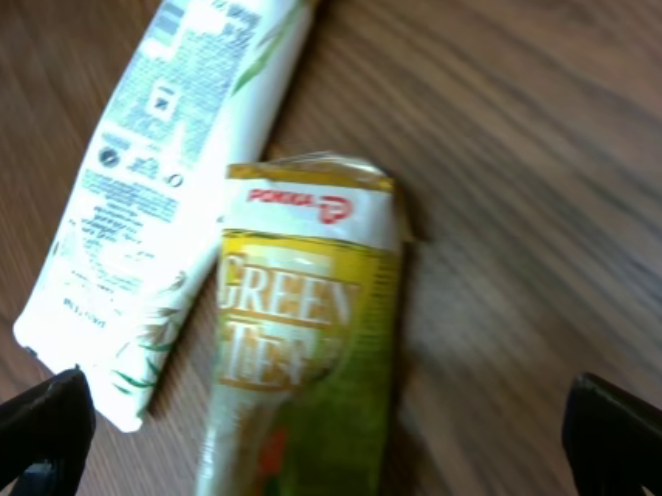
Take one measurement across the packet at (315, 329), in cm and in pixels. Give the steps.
Real size ≈ 5.3 cm
Endpoints: (220, 320), (392, 337)
Size in pixels = √((392 - 220)² + (337 - 320)²) = 173 px
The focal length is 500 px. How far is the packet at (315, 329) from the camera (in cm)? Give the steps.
Depth = focal length × real size / size in pixels = 500 × 5.3 / 173 = 15.3 cm
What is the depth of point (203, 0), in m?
0.171
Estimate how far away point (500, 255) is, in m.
0.170
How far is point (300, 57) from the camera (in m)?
0.208
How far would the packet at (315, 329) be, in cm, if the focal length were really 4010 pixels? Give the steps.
Depth = focal length × real size / size in pixels = 4010 × 5.3 / 173 = 122.8 cm
